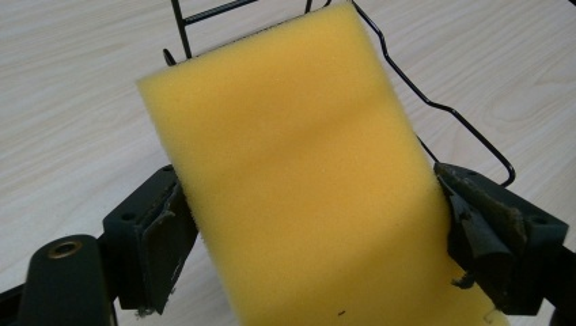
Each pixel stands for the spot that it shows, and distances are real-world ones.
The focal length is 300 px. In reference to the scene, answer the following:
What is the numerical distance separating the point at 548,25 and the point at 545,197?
0.699 feet

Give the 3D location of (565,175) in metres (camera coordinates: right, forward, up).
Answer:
(0.237, 0.250, -0.011)

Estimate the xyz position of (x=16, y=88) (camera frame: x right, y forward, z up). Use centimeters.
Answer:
(-20.9, 22.6, 5.7)

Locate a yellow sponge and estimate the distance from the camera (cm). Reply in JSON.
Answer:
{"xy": [306, 177], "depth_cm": 7.8}

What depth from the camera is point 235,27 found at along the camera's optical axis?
0.272 meters

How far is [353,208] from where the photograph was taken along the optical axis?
79 millimetres

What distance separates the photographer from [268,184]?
0.077 metres

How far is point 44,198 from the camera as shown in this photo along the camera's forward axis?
19.8 centimetres

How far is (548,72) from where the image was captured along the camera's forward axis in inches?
11.62

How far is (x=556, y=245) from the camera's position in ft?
0.201

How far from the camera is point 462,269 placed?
7.7 cm

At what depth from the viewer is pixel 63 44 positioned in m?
0.246

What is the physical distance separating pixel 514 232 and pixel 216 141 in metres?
0.073

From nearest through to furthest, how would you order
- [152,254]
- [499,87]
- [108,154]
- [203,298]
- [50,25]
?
[152,254] → [203,298] → [108,154] → [50,25] → [499,87]

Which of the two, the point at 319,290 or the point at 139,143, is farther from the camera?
the point at 139,143

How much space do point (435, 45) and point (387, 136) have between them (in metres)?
0.263

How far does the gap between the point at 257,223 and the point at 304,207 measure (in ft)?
0.043

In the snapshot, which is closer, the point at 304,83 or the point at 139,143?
the point at 304,83
